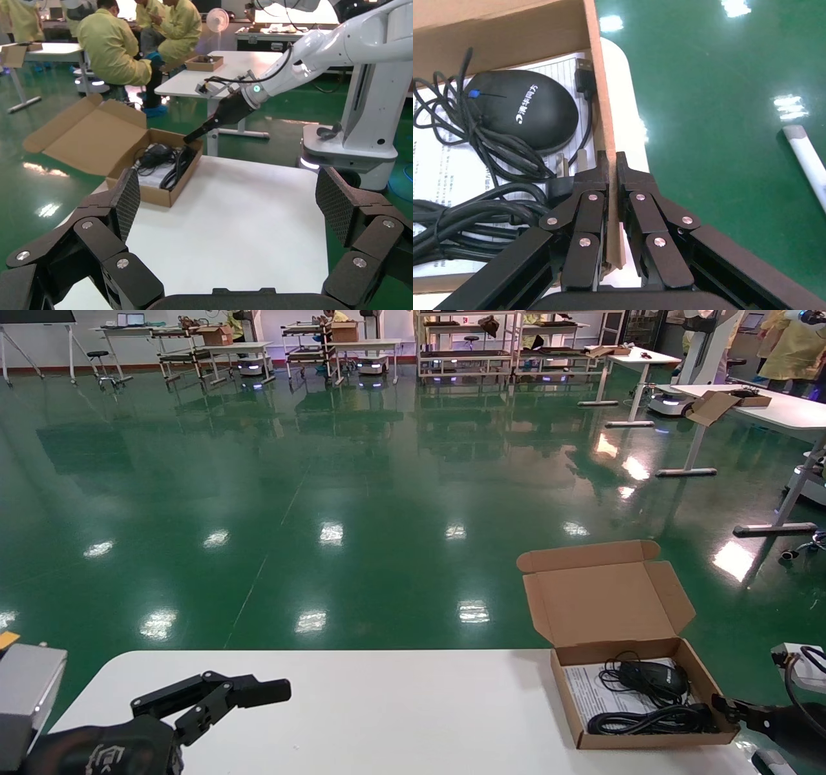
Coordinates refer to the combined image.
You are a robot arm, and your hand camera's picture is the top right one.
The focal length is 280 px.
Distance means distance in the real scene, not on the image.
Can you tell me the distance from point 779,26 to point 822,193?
611 millimetres

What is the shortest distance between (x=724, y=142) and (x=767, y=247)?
312 millimetres

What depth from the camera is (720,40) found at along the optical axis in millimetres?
1028

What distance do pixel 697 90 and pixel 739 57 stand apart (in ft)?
0.658

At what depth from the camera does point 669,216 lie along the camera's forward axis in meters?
0.103

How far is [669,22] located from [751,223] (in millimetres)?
748

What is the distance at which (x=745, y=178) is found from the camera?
2.779ft

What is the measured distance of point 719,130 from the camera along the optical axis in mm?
902

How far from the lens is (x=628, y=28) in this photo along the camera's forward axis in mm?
1053

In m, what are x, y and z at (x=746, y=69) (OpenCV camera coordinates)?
(0.427, -0.288, 0.984)

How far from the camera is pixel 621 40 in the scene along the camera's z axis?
103.3 cm

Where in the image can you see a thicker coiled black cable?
[431, 225]

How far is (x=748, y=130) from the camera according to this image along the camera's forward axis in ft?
2.956

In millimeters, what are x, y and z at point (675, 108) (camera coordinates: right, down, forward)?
(178, -149, 930)

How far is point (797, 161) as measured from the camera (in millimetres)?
867
